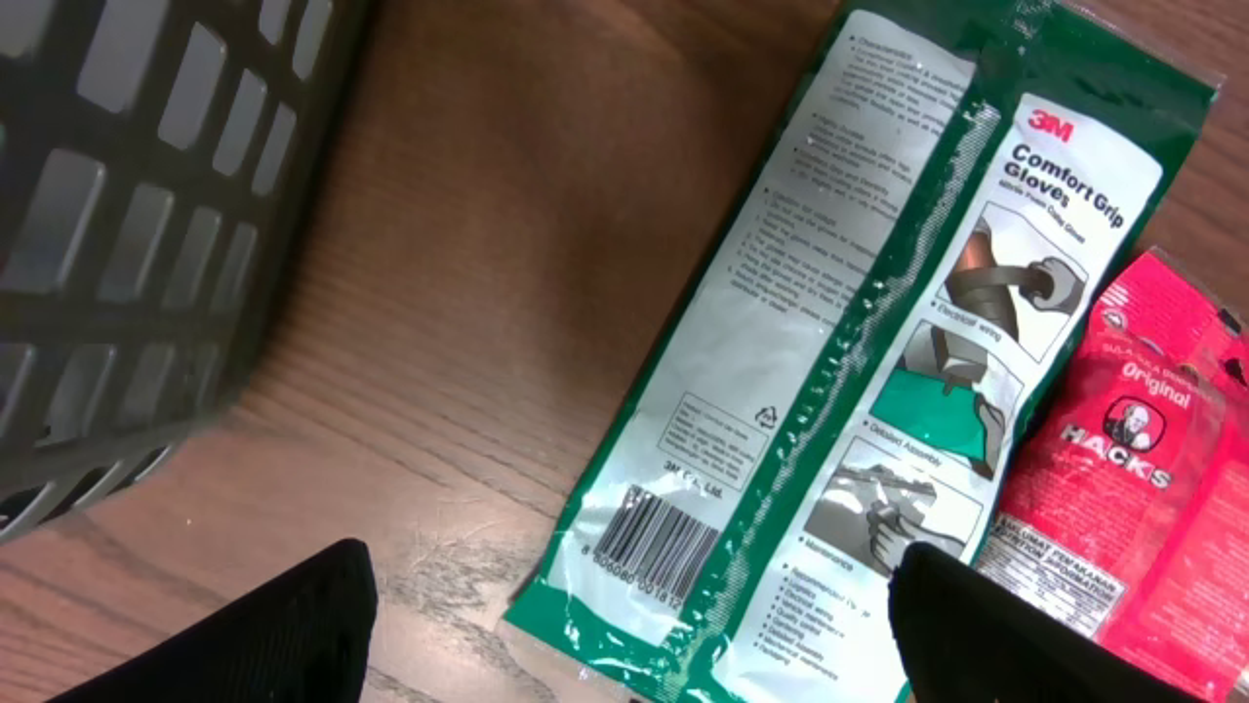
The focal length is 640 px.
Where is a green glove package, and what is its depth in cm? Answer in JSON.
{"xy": [986, 135], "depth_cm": 22.2}
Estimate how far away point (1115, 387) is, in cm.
21.7
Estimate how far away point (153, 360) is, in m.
0.17
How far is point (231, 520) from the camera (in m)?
0.23
